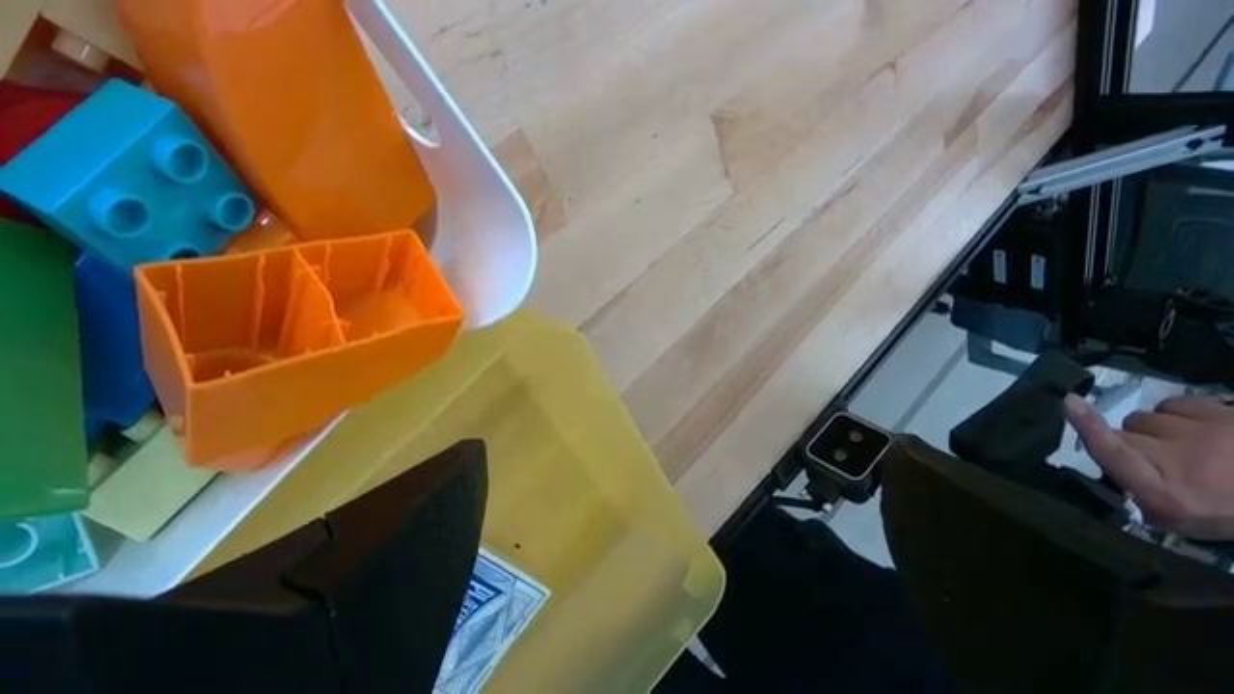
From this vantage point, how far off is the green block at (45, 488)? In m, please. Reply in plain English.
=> Looking through the camera, the green block at (45, 488) is about 0.127 m away.
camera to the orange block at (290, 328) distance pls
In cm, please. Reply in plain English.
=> Relative to the camera, the orange block at (290, 328) sits at a depth of 15.7 cm.
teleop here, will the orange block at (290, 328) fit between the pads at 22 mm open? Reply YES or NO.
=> NO
